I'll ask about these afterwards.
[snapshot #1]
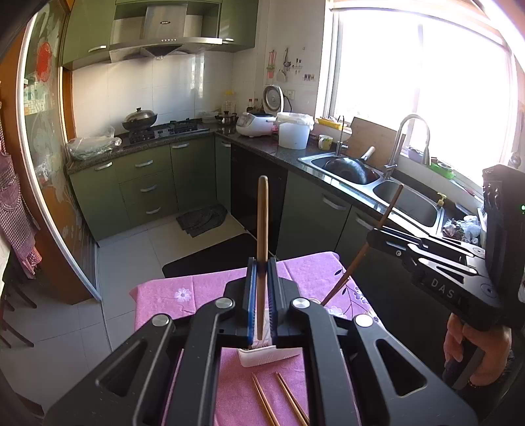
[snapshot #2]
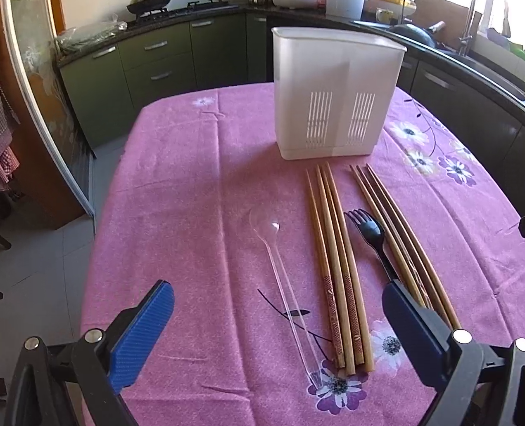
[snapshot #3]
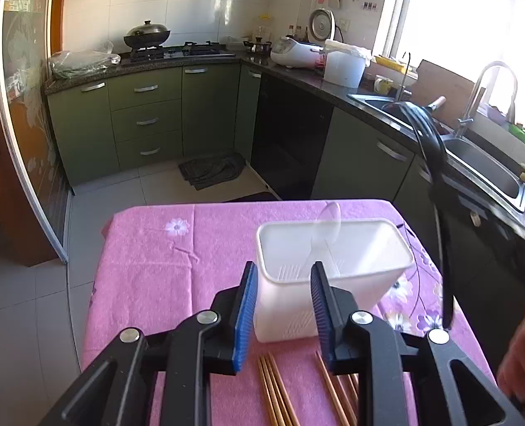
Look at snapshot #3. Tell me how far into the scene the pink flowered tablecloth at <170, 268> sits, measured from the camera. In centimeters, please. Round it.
36 centimeters
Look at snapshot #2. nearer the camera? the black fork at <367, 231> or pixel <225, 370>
pixel <225, 370>
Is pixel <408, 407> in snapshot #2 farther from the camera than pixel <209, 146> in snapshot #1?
no
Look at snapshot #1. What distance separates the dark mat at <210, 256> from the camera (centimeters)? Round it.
151 centimeters
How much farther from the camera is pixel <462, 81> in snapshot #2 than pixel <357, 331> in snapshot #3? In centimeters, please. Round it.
44 centimeters
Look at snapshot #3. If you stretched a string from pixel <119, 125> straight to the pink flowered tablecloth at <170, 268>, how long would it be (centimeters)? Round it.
140 centimeters
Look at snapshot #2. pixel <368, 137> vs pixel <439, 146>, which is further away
pixel <439, 146>
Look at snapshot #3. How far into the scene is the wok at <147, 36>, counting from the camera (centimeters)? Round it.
118 centimeters
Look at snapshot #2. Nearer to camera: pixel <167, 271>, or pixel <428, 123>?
pixel <167, 271>
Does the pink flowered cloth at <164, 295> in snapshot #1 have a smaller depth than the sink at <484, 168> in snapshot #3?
yes
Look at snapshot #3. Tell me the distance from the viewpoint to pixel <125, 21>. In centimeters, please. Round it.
127 centimeters
